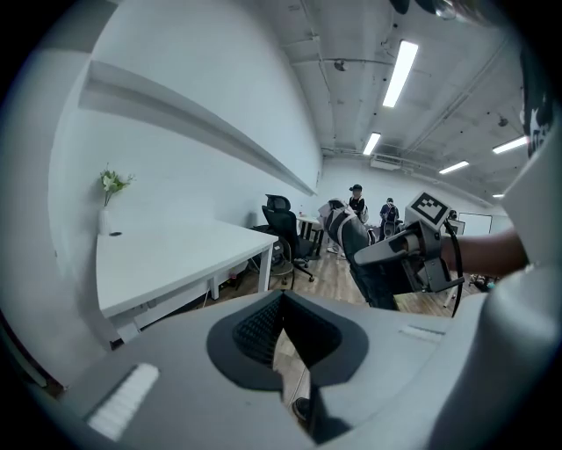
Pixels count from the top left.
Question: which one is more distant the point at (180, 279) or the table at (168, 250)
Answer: The table at (168, 250).

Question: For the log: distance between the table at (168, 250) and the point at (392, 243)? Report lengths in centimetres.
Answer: About 62.7 cm.

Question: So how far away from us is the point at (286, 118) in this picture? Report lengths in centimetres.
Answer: About 147.7 cm.

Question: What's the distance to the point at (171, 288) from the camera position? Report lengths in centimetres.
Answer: About 24.7 cm.

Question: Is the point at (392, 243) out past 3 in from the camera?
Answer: Yes.

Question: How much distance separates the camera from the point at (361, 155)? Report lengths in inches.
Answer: About 154.3 in.

